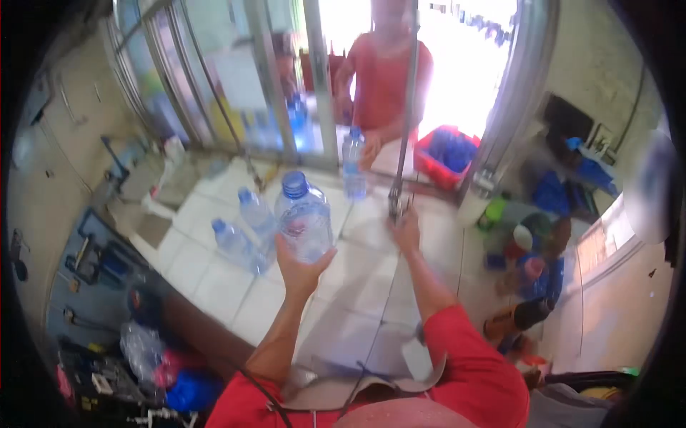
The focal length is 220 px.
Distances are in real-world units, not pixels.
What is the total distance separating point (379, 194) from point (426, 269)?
33.6cm

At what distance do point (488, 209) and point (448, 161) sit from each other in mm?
239

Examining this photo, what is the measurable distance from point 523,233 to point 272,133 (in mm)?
1016

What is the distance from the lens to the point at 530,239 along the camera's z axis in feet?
1.69

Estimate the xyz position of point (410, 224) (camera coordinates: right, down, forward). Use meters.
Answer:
(0.199, 0.040, 0.636)

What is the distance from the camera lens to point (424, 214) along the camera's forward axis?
703mm

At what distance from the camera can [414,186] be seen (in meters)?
0.80

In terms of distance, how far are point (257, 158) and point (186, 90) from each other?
20.87 inches

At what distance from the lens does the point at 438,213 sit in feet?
2.28

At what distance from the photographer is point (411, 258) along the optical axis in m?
0.58

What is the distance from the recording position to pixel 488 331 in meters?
0.43

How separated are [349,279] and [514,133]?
606 mm

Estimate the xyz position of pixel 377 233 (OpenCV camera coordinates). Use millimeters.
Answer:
(104, 72, 683)

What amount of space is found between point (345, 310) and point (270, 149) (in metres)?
0.71

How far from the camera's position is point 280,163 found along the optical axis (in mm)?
901

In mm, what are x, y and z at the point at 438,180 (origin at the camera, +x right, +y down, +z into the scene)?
(340, -108, 738)

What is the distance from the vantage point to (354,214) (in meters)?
0.74

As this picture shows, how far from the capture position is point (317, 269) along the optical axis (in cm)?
36.2
